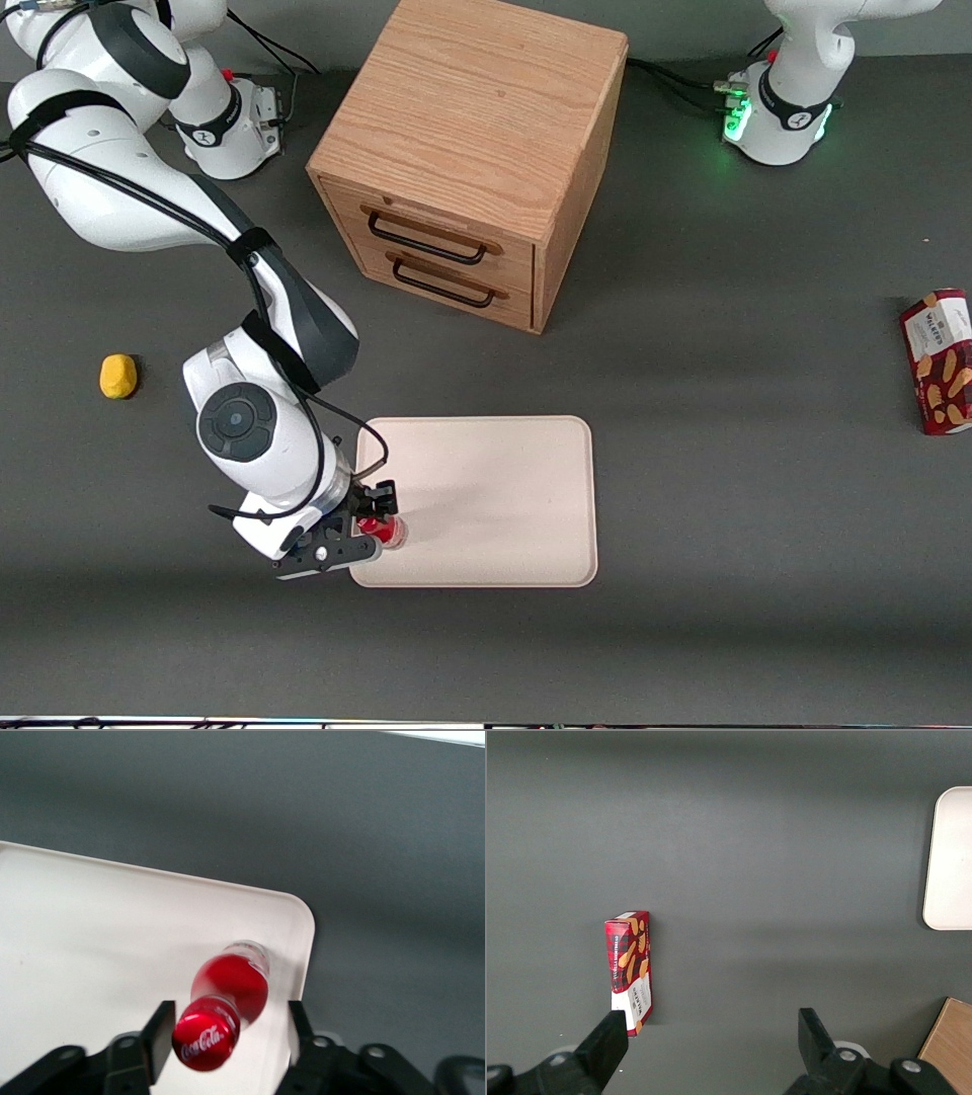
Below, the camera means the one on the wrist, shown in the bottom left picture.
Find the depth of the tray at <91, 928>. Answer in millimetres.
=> 315 millimetres.
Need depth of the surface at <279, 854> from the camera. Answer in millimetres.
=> 304 millimetres.
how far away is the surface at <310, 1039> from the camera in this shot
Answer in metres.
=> 0.106 metres.
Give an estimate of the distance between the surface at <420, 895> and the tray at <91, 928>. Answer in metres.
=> 0.347 metres.
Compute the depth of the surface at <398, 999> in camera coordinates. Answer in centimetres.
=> 29.4 centimetres.
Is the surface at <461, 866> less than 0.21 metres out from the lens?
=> Nope.
